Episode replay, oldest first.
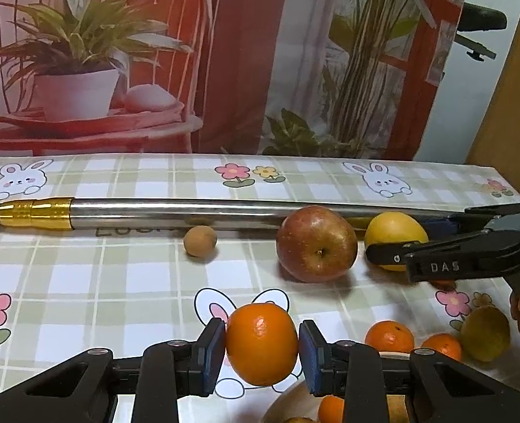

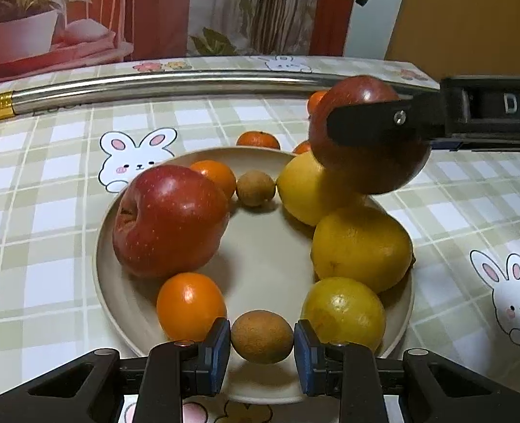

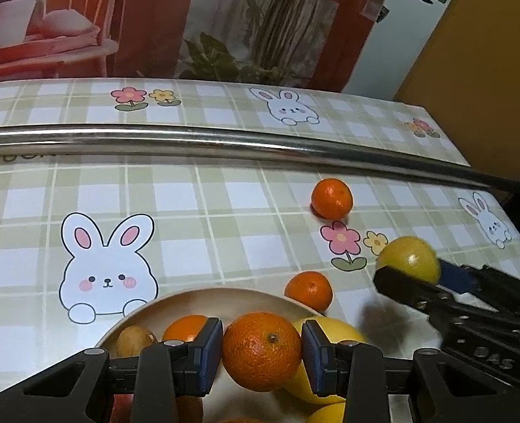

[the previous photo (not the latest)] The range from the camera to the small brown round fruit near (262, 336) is 12.9 cm.
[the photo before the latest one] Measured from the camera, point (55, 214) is 22.2 cm away.
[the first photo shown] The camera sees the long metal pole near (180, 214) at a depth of 28.9 cm.
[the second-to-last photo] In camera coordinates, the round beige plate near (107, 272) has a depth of 17.6 cm.
